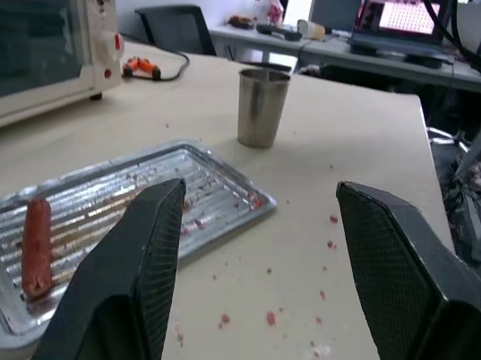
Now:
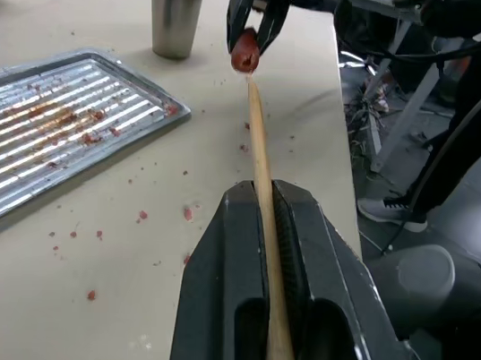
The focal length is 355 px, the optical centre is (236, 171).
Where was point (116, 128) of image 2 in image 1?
[202, 221]
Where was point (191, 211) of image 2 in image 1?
[274, 315]
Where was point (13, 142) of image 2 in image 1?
[109, 232]
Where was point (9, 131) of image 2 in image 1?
[106, 219]
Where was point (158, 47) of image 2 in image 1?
[244, 138]
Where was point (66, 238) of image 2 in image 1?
hidden
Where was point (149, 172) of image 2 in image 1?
[232, 268]
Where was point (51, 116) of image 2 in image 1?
hidden
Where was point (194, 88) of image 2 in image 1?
[279, 177]
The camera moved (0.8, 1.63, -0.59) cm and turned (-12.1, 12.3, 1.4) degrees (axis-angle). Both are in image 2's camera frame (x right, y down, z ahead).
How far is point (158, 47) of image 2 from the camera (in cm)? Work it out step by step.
In image 1: (244, 138)
Lens distortion: small
Corrected for the turn = (244, 138) rotated by (12.1, -12.3, -1.4) degrees = (163, 59)
Disparity in y = 59 - 47 = 12 px
Pixels from centre = 59 - 171 = -112 px
Depth = (focal length * move down - pixels from centre * move ahead) / disparity = (355 * 1.63 - (-112) * (-0.59)) / 12 = (578.65 - 66.08) / 12 = 512.57 / 12 = 42.7 cm
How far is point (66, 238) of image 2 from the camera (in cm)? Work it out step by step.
In image 1: hidden, so can't triangulate
Depth by eye: about 21.7 cm
